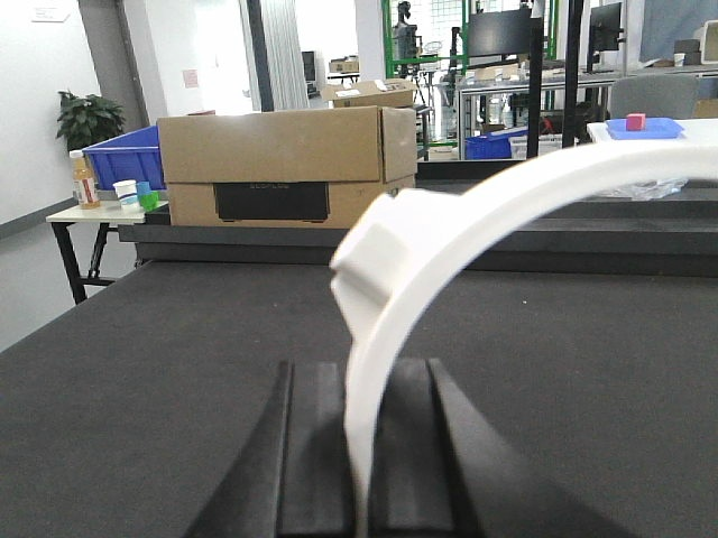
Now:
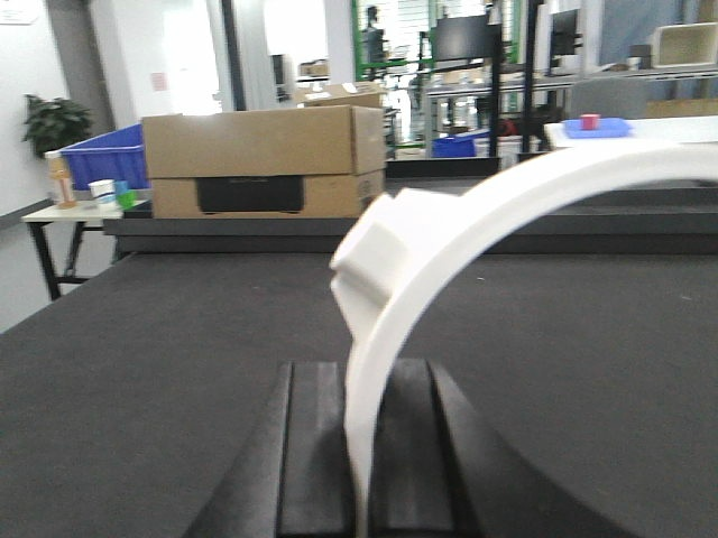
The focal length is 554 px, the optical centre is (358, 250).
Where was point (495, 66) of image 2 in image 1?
[533, 62]
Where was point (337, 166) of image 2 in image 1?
[364, 172]
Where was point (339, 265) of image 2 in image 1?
moved
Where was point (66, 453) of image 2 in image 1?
[60, 493]
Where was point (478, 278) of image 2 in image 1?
[517, 298]
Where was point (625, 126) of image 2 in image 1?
[675, 126]
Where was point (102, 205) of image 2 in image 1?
[126, 206]
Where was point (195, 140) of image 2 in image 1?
[215, 143]
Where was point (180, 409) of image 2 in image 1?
[184, 445]
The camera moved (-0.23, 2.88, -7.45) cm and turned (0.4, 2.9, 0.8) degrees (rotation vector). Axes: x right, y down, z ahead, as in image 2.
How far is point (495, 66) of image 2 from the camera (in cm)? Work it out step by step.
Same point in image 1: (533, 62)
Lens distortion: small
With the camera's turn undone = (533, 62) rotated by (-0.4, -2.9, -0.8) degrees = (500, 67)
Parallax in x = 500 − 495 = 5 px, too small to triangulate
Estimated depth ≈ 180.8 cm
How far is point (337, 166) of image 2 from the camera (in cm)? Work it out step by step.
Same point in image 1: (364, 172)
Lens distortion: small
With the camera's turn undone = (364, 172) rotated by (-0.4, -2.9, -0.8) degrees = (335, 176)
Parallax in y = 176 − 166 = 10 px
Pixels from centre = 176 − 250 = -74 px
Depth = (focal length × move down − pixels from centre × move ahead) ÷ parallax = (554 × 2.88 − (-74) × (-7.45)) ÷ 10 = (1595.52 − 551.3) ÷ 10 = 1044.22 ÷ 10 = 104.4 cm
